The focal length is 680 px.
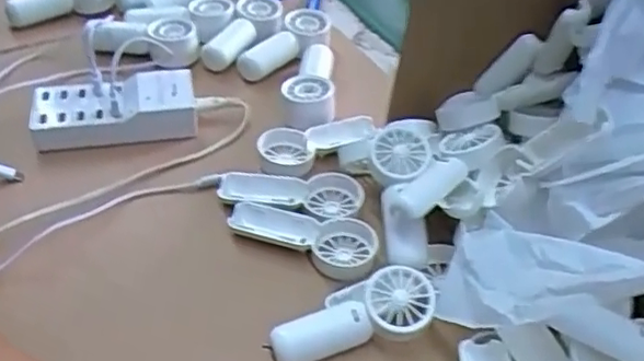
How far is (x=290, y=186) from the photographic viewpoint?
0.543 metres

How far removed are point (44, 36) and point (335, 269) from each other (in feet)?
1.337

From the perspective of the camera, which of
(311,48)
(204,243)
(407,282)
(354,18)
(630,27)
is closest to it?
(630,27)

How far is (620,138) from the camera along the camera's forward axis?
1.300ft

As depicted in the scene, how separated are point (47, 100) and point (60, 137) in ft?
0.140

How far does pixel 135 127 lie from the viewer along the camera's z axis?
0.583m

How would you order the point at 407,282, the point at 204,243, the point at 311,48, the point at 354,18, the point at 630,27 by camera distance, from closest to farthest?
the point at 630,27 → the point at 407,282 → the point at 204,243 → the point at 311,48 → the point at 354,18

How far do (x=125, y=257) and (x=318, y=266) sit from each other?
142mm

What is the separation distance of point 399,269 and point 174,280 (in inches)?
6.40

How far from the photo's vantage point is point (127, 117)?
57.5cm

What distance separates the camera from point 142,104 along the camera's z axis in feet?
1.890

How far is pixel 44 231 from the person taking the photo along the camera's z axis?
0.508m

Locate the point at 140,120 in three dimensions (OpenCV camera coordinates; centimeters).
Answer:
(-15.4, -5.1, 58.0)

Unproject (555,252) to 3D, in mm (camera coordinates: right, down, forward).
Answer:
(140, 43, 410)

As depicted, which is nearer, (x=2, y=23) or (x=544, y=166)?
(x=544, y=166)

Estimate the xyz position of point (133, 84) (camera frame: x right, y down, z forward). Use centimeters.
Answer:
(-16.5, -8.4, 59.8)

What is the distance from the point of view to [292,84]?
23.90 inches

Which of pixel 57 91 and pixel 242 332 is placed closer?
pixel 242 332

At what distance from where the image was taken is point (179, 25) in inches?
26.62

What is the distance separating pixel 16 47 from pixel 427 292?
49.6 cm

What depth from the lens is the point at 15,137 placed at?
56.8 centimetres

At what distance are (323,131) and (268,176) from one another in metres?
0.072

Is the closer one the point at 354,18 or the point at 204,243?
the point at 204,243
